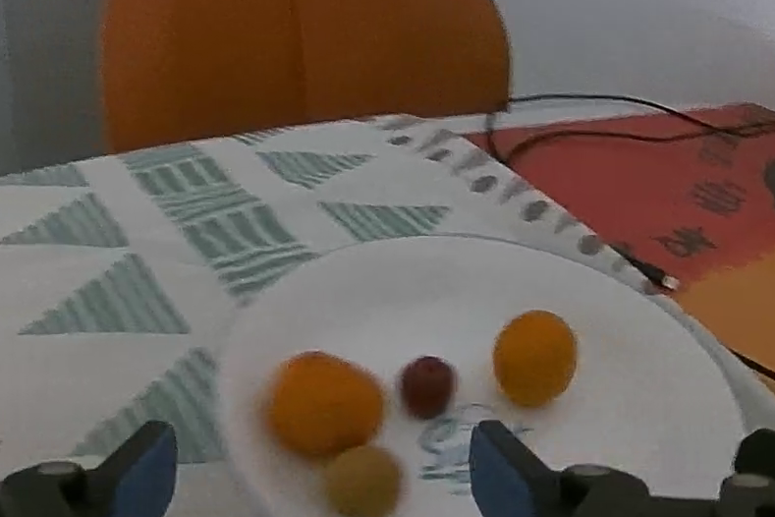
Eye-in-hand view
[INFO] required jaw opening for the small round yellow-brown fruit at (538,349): 3.5cm
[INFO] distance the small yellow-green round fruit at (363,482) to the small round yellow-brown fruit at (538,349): 9.2cm
